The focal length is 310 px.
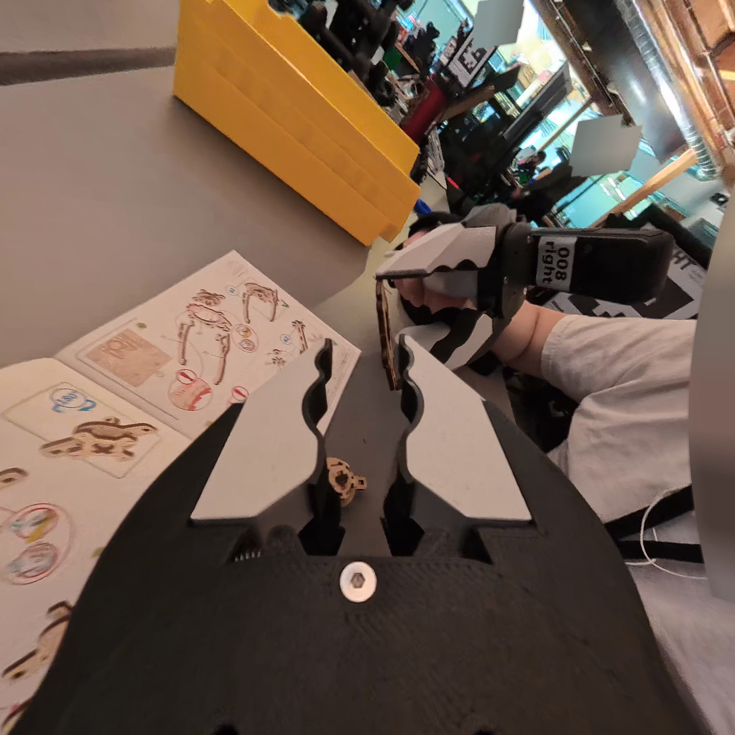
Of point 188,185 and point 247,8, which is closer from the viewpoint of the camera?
point 188,185

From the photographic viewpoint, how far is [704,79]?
4057mm

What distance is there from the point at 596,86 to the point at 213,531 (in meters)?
7.556

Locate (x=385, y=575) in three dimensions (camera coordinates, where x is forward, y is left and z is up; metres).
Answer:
(0.051, -0.003, -0.034)

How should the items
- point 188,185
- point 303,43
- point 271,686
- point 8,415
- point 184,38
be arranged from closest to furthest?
point 271,686 < point 8,415 < point 188,185 < point 184,38 < point 303,43

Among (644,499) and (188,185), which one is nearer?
(188,185)

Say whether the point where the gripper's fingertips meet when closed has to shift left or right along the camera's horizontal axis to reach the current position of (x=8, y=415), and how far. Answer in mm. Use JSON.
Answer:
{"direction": "left", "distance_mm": 136}

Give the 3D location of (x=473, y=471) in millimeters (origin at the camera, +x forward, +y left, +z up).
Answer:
(72, -25, -24)

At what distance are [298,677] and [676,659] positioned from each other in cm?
34.9

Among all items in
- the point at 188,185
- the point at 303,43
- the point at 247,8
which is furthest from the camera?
the point at 303,43

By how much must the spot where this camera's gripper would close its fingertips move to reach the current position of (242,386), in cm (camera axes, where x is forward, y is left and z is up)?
(4.9, 8.1, -2.7)

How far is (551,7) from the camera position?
443.3 centimetres

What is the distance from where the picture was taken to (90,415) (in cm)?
13.5

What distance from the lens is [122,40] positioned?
0.326 metres

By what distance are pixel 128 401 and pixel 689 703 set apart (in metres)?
0.413

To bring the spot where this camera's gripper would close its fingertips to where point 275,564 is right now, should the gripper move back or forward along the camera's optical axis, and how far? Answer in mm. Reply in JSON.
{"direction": "back", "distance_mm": 100}

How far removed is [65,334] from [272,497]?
0.548ft

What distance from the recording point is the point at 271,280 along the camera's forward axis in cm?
27.4

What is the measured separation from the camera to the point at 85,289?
0.573 ft

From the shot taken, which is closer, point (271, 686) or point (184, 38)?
point (271, 686)

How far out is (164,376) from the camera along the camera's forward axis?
17.4 centimetres

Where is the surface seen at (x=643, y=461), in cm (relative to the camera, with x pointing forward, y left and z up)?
(31.1, -27.9, -9.5)

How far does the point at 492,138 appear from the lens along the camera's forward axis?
208.2 cm

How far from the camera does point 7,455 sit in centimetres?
11.2

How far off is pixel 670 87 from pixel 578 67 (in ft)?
4.480

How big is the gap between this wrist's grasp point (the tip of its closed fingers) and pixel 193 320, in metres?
0.129

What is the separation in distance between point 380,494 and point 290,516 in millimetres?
171
